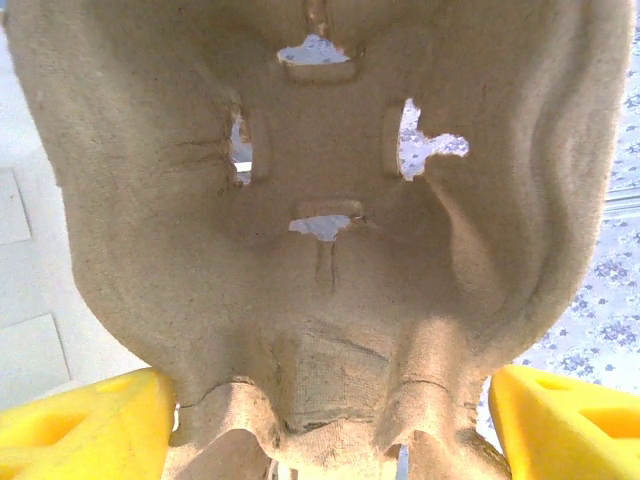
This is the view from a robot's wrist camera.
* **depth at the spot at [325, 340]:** 87 millimeters.
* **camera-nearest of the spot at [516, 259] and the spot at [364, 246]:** The spot at [516, 259].
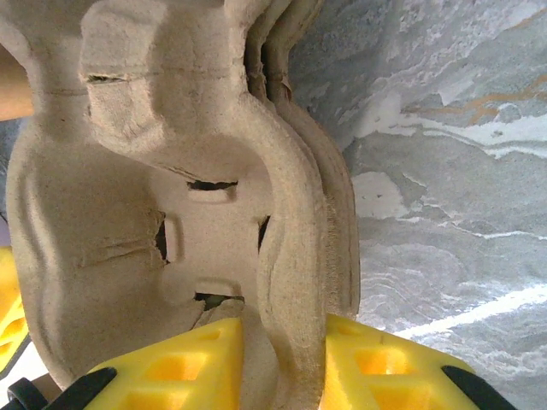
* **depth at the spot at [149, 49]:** 77 millimeters.
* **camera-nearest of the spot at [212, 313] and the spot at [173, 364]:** The spot at [173, 364].
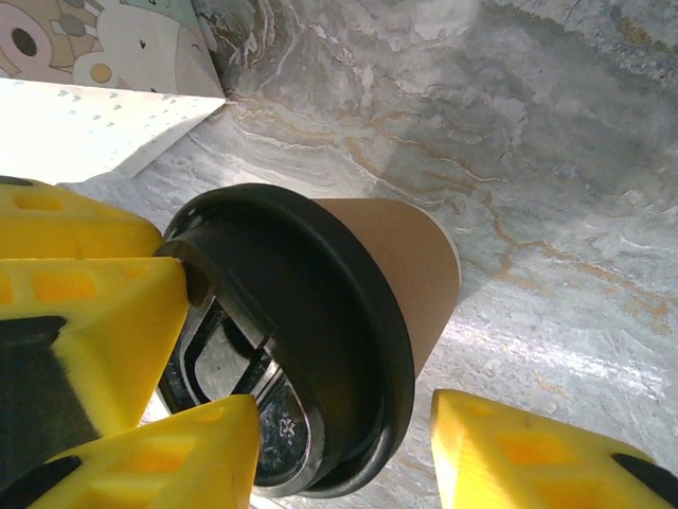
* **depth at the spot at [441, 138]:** 165 millimeters.
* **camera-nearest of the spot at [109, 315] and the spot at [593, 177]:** The spot at [109, 315].
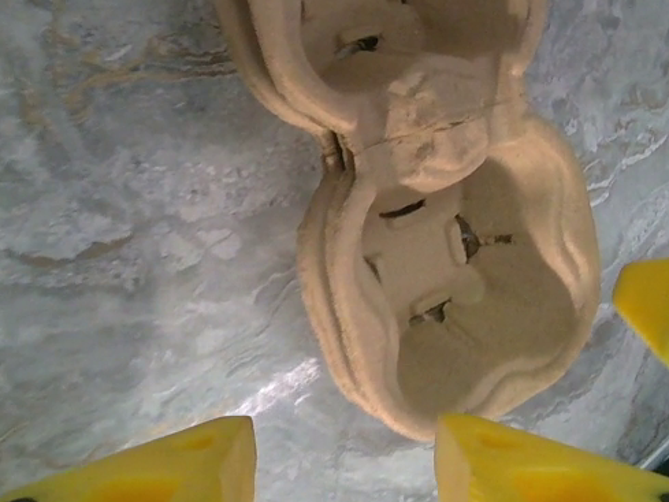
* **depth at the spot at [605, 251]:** 297 millimeters.
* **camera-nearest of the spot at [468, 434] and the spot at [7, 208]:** The spot at [468, 434].
